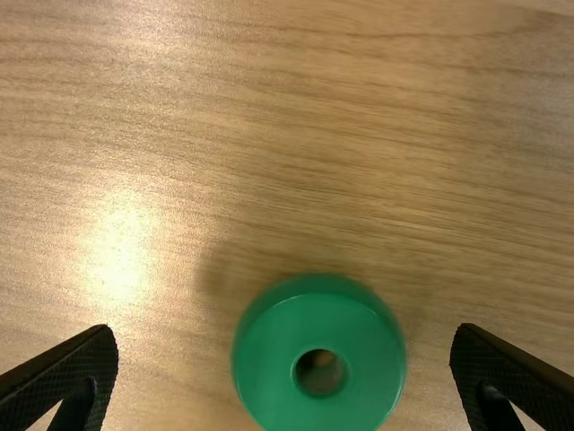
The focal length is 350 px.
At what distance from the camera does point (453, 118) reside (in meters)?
0.117

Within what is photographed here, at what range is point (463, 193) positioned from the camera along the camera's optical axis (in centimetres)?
11.9

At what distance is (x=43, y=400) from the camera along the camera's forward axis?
0.225 ft

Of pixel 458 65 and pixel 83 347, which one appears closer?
pixel 83 347

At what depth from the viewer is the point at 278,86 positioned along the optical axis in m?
0.117

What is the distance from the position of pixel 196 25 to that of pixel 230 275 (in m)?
0.087

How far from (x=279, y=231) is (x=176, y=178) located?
41 mm

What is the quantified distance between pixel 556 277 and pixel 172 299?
0.452 ft

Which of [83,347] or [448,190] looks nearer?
[83,347]

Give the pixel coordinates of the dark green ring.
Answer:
[359,368]

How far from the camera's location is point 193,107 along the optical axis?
119mm

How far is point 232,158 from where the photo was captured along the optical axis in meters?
0.121

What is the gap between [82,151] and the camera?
4.84 inches

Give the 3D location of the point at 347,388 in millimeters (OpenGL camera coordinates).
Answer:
(21, -54, -108)

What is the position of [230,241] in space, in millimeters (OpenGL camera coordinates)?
(-18, -9, -125)

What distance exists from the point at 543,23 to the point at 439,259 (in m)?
0.084

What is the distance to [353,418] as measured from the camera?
0.110 metres
